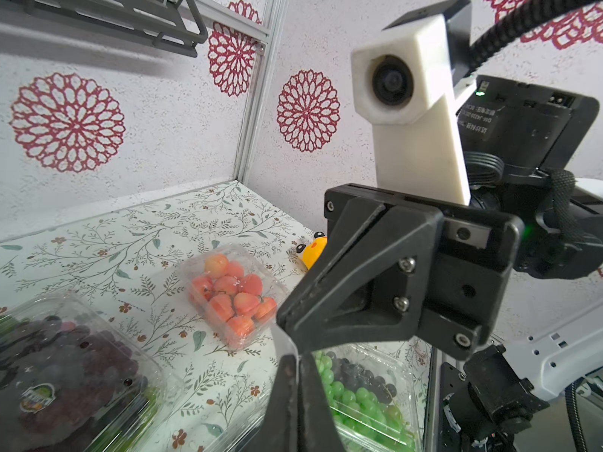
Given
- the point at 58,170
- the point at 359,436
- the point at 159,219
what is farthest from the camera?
the point at 159,219

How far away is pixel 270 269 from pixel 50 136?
454 mm

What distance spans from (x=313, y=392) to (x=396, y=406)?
0.37 meters

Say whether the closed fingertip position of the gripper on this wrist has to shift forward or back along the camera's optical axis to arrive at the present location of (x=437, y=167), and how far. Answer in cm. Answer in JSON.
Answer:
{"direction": "forward", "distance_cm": 2.5}

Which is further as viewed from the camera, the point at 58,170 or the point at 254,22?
the point at 254,22

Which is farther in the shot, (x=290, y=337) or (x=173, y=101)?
(x=173, y=101)

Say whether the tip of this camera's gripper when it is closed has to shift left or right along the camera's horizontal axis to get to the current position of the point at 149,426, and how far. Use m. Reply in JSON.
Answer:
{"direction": "left", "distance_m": 0.165}

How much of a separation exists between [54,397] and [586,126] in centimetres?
44.2

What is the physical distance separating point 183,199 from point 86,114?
25.9cm

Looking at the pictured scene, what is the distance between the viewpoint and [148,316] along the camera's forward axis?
405mm

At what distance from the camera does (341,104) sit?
2.208ft

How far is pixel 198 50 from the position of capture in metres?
0.58

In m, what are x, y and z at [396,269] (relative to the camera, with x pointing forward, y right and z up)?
(0.112, 0.042, -0.018)

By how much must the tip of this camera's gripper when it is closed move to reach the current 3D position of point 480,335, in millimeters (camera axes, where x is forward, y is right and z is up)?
(16, 79, 4)

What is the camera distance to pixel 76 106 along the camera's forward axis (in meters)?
0.45

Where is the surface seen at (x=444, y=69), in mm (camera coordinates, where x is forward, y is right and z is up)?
(99, 56, 58)

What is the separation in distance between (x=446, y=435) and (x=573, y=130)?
44.4 cm

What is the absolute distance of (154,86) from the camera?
21.37 inches

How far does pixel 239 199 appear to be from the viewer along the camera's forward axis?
76.5 centimetres

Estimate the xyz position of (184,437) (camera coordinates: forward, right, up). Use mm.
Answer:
(304, -139, -235)

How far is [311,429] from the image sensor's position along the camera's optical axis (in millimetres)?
59

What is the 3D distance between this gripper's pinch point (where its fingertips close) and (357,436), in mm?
298

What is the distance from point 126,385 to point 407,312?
11.76 inches

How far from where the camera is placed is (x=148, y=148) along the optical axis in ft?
1.96

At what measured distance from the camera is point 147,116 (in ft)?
1.83

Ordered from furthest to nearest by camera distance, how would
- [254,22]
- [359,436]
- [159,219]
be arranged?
[254,22] > [159,219] > [359,436]

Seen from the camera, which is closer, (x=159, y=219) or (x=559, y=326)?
(x=559, y=326)
